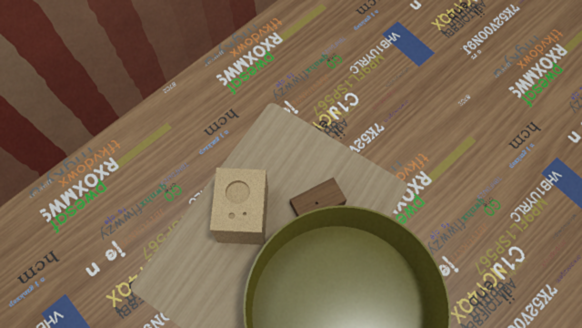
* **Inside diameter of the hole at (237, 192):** 3.1 centimetres
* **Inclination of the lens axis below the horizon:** 70°
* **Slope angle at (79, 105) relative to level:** 90°
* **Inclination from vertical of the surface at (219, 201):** 90°
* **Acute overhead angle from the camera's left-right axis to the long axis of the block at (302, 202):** 28°
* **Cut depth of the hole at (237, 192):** 0.8 centimetres
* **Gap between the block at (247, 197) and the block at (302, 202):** 3.1 centimetres
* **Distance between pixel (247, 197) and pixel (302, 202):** 8.2 centimetres
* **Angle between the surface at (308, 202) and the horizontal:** 0°
